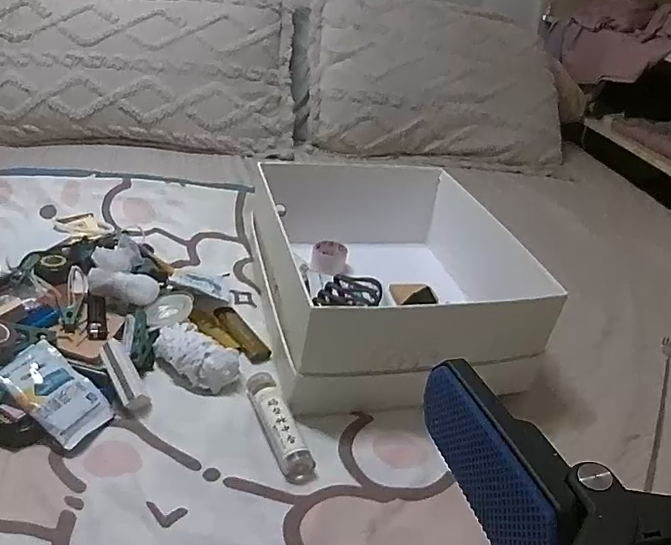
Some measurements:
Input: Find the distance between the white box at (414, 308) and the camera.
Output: 0.420 m
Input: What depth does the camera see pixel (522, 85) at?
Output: 1.176 m
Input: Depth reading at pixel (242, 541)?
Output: 0.323 m
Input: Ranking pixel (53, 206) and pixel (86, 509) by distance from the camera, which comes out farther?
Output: Pixel (53, 206)
